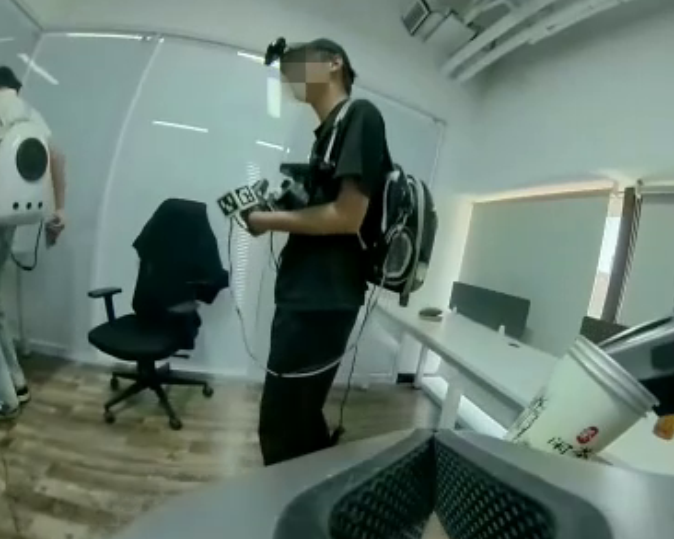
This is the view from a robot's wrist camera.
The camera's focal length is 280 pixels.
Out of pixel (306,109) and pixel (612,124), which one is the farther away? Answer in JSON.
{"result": "pixel (306,109)"}
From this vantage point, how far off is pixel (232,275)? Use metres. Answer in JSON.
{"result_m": 2.0}
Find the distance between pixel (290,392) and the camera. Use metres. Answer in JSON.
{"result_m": 0.8}
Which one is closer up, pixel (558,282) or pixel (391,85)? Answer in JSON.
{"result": "pixel (558,282)"}
